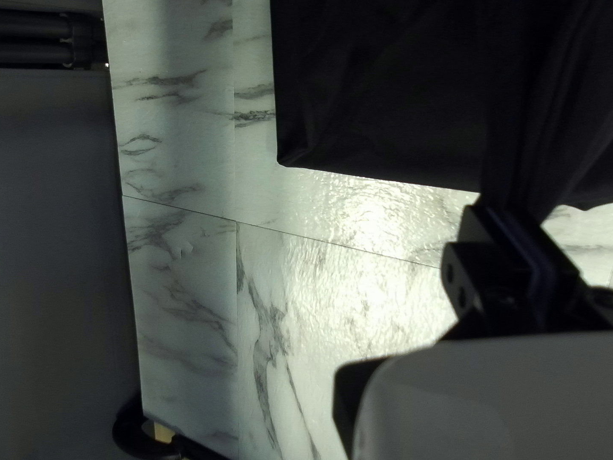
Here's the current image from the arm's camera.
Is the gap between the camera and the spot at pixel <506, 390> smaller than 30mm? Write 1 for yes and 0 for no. 0
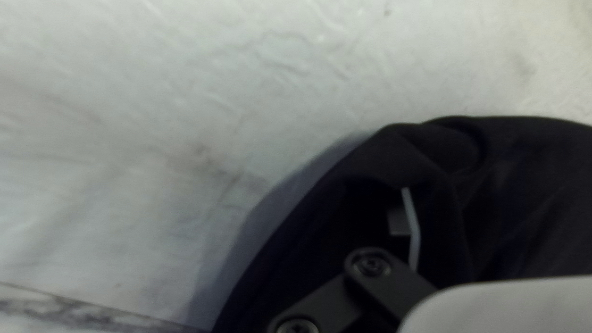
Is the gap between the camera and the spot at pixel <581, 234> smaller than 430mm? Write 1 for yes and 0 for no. 1
